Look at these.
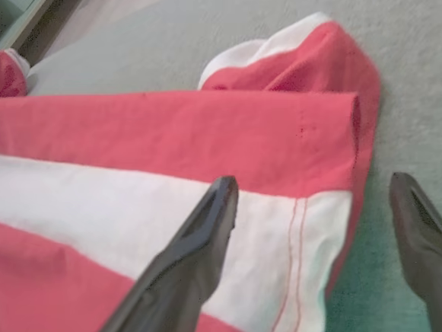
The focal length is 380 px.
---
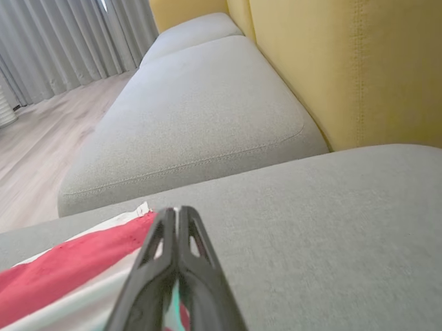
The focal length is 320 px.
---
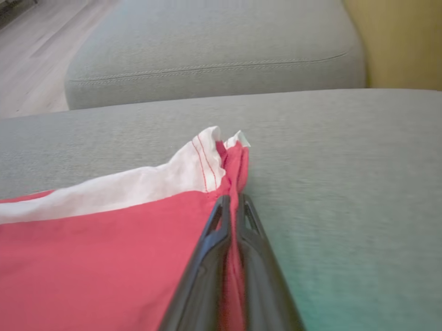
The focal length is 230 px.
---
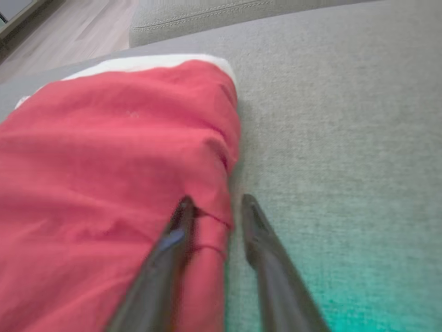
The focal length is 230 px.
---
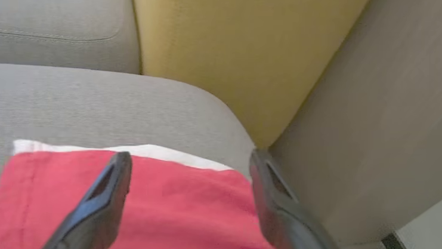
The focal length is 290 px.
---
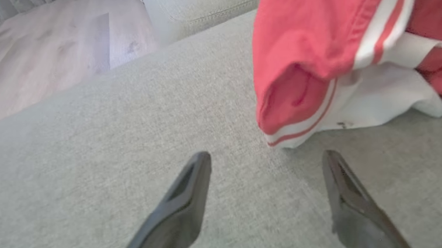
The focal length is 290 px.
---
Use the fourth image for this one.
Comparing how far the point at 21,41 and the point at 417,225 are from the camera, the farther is the point at 21,41.
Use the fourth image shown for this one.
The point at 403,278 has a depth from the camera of 7.6 cm.
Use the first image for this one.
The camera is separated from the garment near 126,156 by 18.6 cm.
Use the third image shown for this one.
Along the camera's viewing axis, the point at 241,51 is 38.8 cm out.
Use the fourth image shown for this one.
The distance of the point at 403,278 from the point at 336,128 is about 7.2 cm.
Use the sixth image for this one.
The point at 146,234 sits 7.1 cm from the camera.
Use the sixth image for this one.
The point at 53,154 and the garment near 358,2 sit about 22.0 cm from each other.
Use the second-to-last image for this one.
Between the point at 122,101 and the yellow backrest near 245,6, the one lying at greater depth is the yellow backrest near 245,6.
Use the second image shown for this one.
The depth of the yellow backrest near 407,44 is 47.1 cm.
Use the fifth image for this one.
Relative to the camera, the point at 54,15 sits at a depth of 43.3 cm.
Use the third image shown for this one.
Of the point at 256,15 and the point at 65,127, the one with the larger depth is the point at 256,15.
